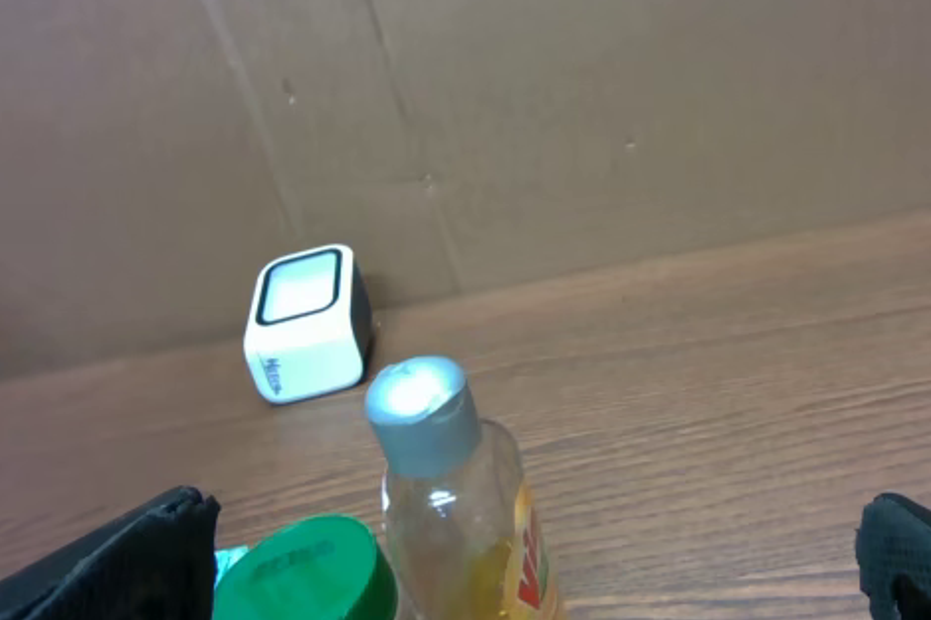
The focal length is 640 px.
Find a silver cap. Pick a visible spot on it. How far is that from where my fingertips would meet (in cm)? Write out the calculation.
Where the fingertips would meet: pixel (551, 524), depth ≈ 9.5 cm
Silver cap: pixel (420, 407), depth ≈ 18.3 cm
Ahead = object depth − fingertip depth = 18.3 − 9.5 = 8.8 cm
Right of the fingertips ≈ -3.7 cm
Down from the fingertips ≈ -0.1 cm
Total distance = √(ahead² + right² + down²) = √(8.8² + (-3.7)² + (-0.1)²) = 9.5 cm
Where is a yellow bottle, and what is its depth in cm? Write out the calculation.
Position in the image: (460, 516)
Edges: (386, 535), (528, 491)
Apparent size = √((528 − 386)² + (535 − 491)²) = 149 px
Physical size ≈ 4.6 cm
Depth = focal length × physical size ÷ apparent size = 640 × 4.6 ÷ 149 = 19.8 cm
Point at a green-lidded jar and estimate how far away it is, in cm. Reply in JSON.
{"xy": [306, 595], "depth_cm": 23.3}
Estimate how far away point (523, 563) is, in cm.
20.6
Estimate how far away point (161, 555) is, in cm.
8.2
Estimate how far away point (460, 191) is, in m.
0.615
